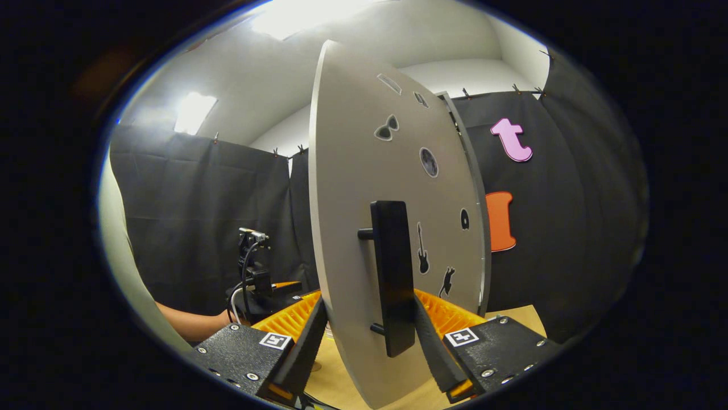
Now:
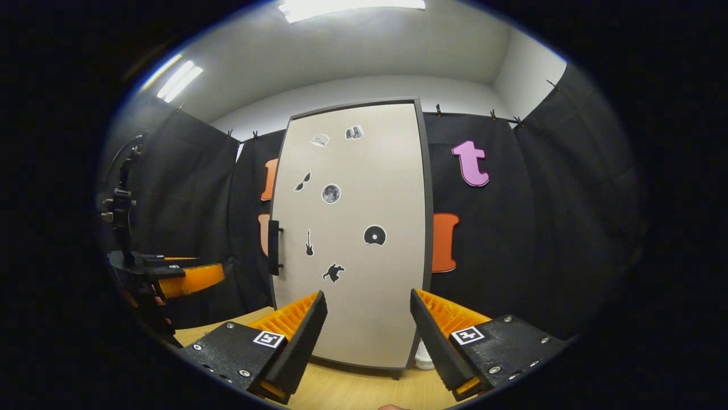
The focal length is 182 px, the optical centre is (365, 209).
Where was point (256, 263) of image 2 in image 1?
hidden
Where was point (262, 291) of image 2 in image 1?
hidden
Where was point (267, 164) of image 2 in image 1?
hidden
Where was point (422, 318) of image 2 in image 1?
on the gripper
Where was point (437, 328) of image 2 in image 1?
on the gripper
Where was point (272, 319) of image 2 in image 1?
on the gripper
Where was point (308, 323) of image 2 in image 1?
on the gripper
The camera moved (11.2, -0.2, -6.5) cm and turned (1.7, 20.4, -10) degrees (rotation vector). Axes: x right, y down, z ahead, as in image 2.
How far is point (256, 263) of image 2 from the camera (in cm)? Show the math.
In image 1: hidden, so can't triangulate
Estimated depth ≈ 80.9 cm
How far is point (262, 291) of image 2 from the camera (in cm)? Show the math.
In image 1: hidden, so can't triangulate
Estimated depth ≈ 80.1 cm
